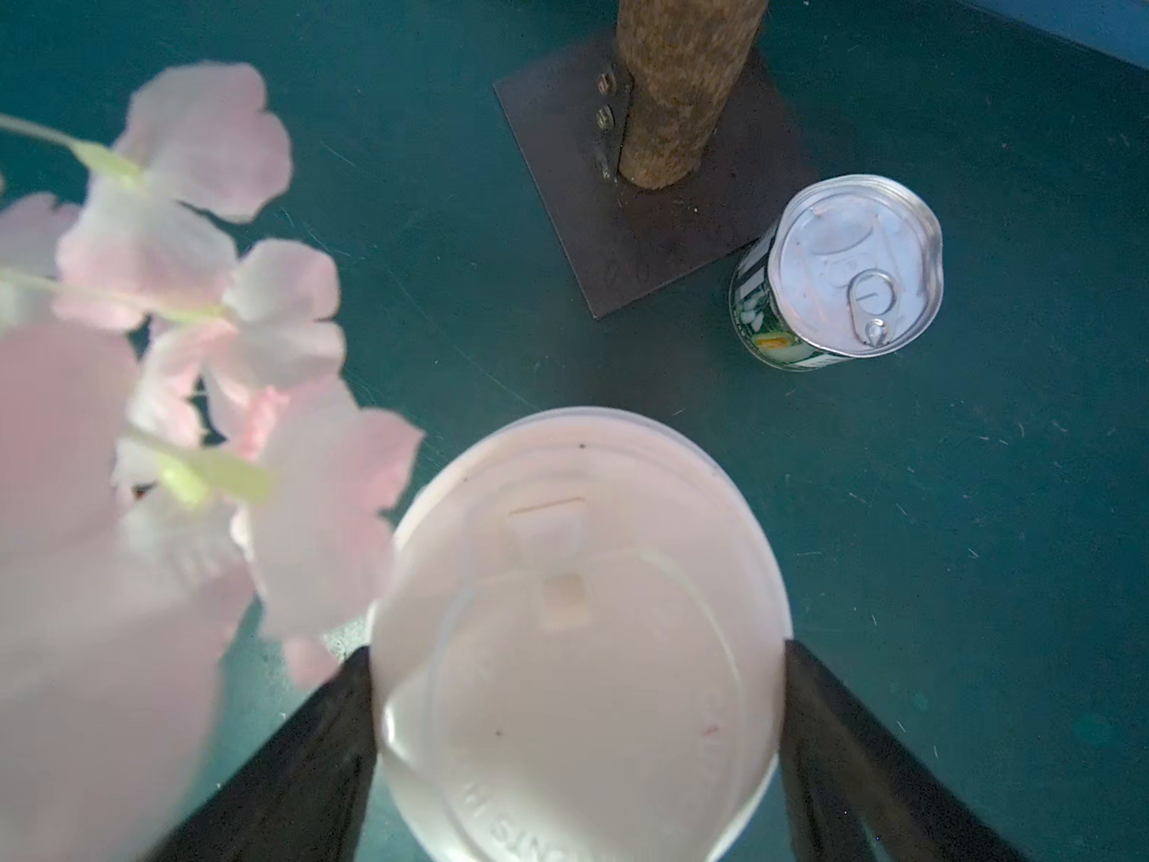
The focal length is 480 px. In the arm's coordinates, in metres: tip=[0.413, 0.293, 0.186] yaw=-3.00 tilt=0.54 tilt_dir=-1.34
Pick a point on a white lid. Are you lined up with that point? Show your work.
White lid: at (577, 634)
Spot straight below the gripper: (566, 691)
Gap right in the image ≈ 0.002 m
Gap up in the image ≈ 0.013 m
Image right, in the arm's axes = (cos(yaw), sin(yaw)) = (cos(-3.00), sin(-3.00)) = (-0.990, -0.141)
Image up, in the arm's axes = (-sin(yaw), cos(yaw)) = (0.141, -0.990)
Move = gap right · image right + gap up · image up = 0.002 · (-0.990, -0.141) + 0.013 · (0.141, -0.990) = (0.000, -0.013) m
Goal = tip + move = (0.413, 0.293) + (0.000, -0.013) = (0.413, 0.280) m
Length of the move = √(0.000² + (-0.013)²) = 0.013 m
Lined up (within 0.02 m)? 0.013 < 0.02, so yes
